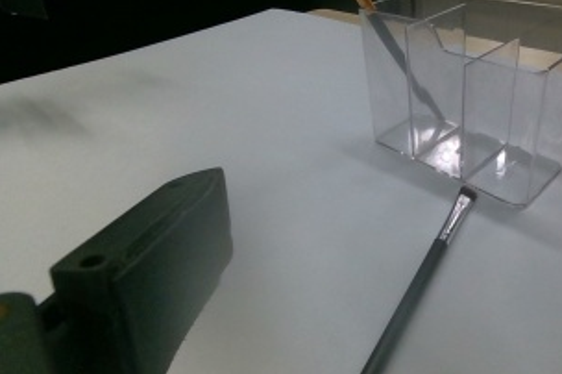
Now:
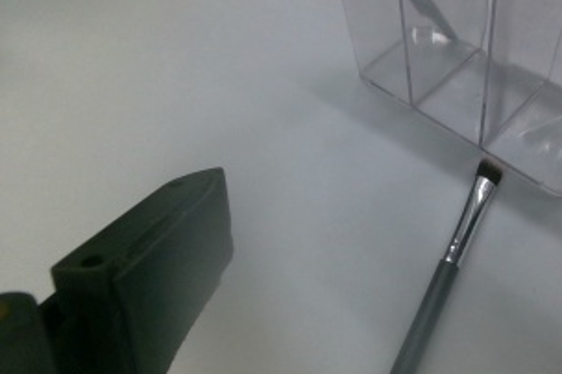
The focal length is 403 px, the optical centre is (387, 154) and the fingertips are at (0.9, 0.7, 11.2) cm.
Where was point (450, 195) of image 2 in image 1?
[438, 209]
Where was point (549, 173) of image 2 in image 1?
[510, 194]
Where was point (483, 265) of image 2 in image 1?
[463, 251]
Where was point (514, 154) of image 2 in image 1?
[485, 184]
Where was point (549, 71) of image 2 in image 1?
[508, 137]
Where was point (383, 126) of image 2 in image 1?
[391, 172]
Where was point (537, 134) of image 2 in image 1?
[499, 172]
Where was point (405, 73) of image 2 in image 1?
[410, 138]
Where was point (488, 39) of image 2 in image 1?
[463, 107]
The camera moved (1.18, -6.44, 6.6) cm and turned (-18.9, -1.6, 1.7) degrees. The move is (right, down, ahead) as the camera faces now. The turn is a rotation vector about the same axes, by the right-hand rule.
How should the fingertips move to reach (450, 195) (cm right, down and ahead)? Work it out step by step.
In image 1: (438, 209)
Lens distortion: small
With the camera's turn undone = (438, 209) rotated by (18.9, 1.6, -1.7) degrees = (450, 73)
Shift in y = 73 - 195 = -122 px
Pixels from centre = 73 - 154 = -81 px
Depth = (focal length * move down - pixels from centre * move ahead) / shift = (403 * (-6.44) - (-81) * 6.6) / (-122) = (-2595.32 - (-534.6)) / (-122) = -2060.72 / (-122) = 16.9 cm
Right of the camera = (x - centre x) * depth / focal length = (450 - 387) * 16.9 / 403 = 2.6 cm
Down from the camera = (y - centre y) * depth / focal length = (195 - 154) * 16.9 / 403 = 1.7 cm
From the fingertips = (right, down, depth) - fingertips = (2.6, 1.7, 16.9) - (0.9, 0.7, 11.2) = (1.7, 1.0, 5.7) cm
Between the fingers? no
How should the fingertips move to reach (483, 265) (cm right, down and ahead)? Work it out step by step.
In image 1: (463, 251)
Lens distortion: small
With the camera's turn undone = (463, 251) rotated by (18.9, 1.6, -1.7) degrees = (474, 114)
Shift in y = 114 - 265 = -151 px
Pixels from centre = 114 - 154 = -40 px
Depth = (focal length * move down - pixels from centre * move ahead) / shift = (403 * (-6.44) - (-40) * 6.6) / (-151) = (-2595.32 - (-264)) / (-151) = -2331.32 / (-151) = 15.4 cm
Right of the camera = (x - centre x) * depth / focal length = (483 - 387) * 15.4 / 403 = 3.7 cm
Down from the camera = (y - centre y) * depth / focal length = (265 - 154) * 15.4 / 403 = 4.2 cm
From the fingertips = (right, down, depth) - fingertips = (3.7, 4.2, 15.4) - (0.9, 0.7, 11.2) = (2.8, 3.5, 4.2) cm
Between the fingers? no
